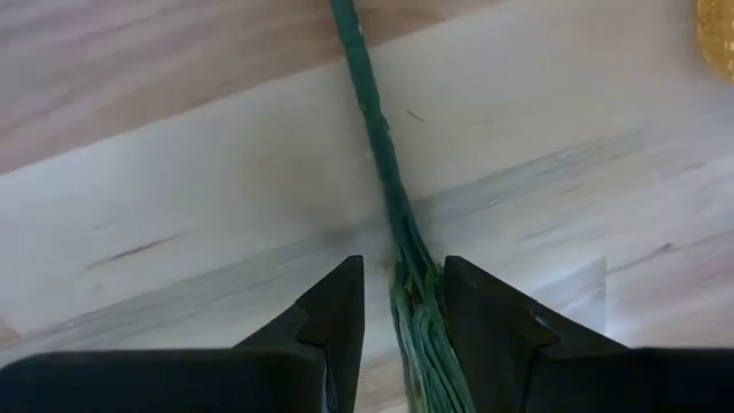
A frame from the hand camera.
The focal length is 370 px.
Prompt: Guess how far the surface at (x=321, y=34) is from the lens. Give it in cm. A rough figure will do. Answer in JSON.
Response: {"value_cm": 8}

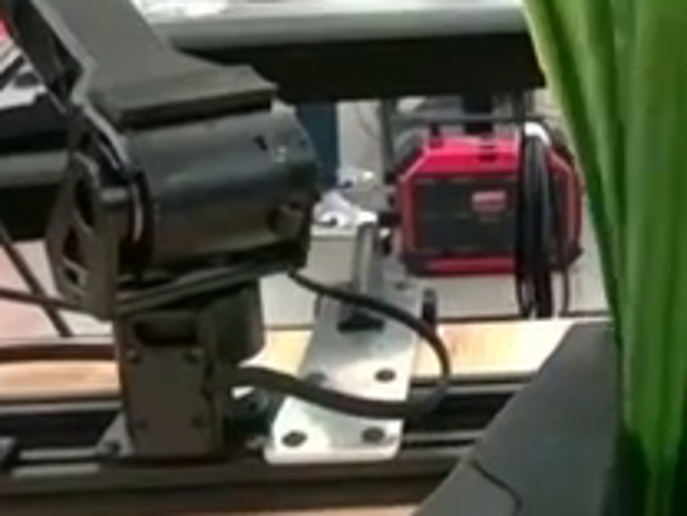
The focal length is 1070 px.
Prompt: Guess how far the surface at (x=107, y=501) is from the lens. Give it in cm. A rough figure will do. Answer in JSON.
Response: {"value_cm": 42}

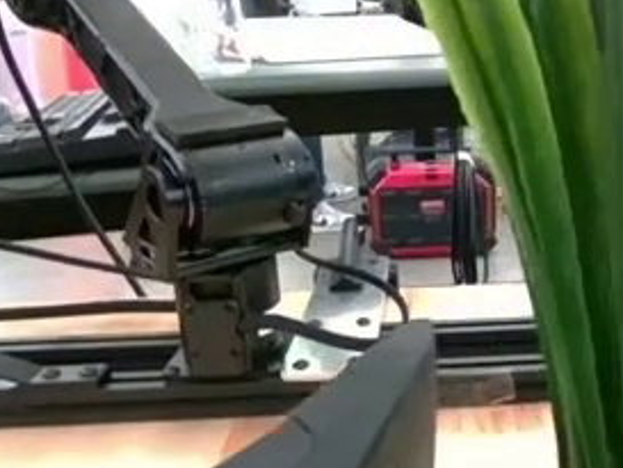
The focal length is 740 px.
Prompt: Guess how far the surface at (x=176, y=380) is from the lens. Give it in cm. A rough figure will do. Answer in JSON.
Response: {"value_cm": 43}

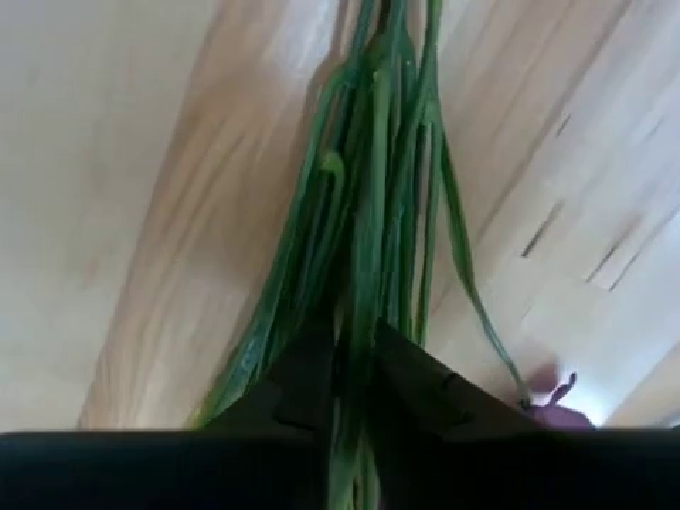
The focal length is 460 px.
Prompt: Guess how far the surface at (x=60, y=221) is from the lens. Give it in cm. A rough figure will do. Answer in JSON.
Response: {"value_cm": 9}

